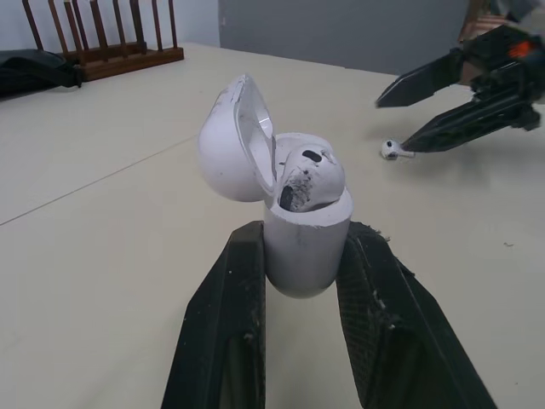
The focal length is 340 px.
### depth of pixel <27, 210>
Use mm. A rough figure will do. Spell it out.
Two hundred nineteen millimetres

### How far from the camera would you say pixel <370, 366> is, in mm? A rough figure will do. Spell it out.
Sixty-five millimetres

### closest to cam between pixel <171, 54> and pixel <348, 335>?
Pixel <348, 335>

